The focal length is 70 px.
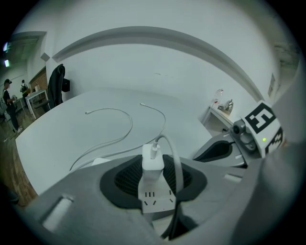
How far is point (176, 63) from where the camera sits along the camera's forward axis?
2.371ft

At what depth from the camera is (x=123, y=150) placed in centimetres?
17.6

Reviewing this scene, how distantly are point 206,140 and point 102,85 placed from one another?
140.0 cm

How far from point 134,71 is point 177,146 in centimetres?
100.5

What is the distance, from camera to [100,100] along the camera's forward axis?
0.435m

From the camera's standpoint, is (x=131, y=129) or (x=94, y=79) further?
(x=94, y=79)

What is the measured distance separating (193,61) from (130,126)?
3.472ft

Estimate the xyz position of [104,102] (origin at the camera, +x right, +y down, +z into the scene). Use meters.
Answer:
(-0.320, -0.128, 0.419)

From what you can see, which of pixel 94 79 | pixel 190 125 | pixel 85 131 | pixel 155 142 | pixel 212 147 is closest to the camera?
pixel 155 142

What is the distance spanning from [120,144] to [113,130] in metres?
0.073

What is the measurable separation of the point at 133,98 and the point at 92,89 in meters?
1.065

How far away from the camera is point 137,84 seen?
35.77 inches

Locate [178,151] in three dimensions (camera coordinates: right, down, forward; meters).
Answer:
(0.078, 0.092, 0.204)

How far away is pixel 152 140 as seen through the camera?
0.226m

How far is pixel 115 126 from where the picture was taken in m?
0.254

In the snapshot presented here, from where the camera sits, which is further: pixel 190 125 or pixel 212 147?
pixel 190 125

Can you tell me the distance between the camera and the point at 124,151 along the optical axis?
0.575ft

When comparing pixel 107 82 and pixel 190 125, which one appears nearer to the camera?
pixel 190 125

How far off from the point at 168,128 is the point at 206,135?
0.195 m

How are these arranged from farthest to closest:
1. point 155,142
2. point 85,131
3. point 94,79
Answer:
point 94,79
point 85,131
point 155,142

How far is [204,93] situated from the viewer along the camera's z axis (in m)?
0.871

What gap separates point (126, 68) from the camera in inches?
31.45

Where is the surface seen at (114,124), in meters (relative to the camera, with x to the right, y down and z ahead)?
(-0.149, 0.011, 0.262)
